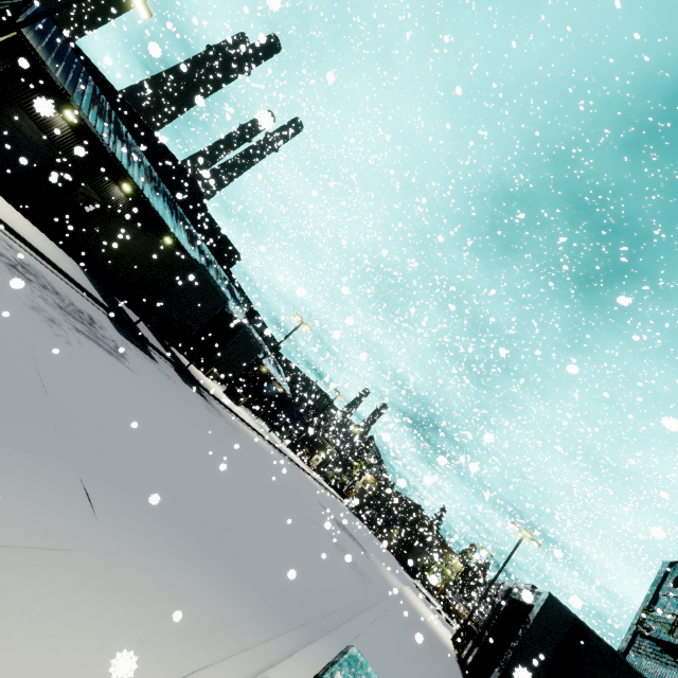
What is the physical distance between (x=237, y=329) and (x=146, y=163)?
1547 cm

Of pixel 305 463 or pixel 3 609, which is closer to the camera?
pixel 3 609

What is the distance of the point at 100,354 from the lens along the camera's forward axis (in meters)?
9.74

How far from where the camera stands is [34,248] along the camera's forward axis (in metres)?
12.6

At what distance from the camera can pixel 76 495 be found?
4203mm

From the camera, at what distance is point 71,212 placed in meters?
21.9

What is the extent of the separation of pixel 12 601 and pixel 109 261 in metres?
16.8

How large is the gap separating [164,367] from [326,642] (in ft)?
48.3

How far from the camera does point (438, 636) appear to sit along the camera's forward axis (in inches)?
803

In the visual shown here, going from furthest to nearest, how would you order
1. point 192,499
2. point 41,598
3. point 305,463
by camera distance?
point 305,463 → point 192,499 → point 41,598

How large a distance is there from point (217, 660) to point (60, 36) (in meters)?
29.5

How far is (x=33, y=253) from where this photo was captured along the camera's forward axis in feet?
40.9

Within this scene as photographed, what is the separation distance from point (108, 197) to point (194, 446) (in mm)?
23603

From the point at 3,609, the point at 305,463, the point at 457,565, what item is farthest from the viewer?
the point at 457,565

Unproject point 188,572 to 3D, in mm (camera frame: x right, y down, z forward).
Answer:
(-2164, 3348, 4859)

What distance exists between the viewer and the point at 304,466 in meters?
44.8

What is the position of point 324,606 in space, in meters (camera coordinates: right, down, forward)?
(-0.36, 6.79, 8.61)

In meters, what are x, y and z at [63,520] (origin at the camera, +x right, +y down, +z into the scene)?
(-3.01, 1.98, 3.69)

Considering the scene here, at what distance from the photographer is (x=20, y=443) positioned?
411 cm

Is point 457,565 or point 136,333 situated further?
point 457,565

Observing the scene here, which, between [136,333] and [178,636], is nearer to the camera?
[178,636]

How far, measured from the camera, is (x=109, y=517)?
14.4 ft

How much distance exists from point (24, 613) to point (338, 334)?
5.36 meters
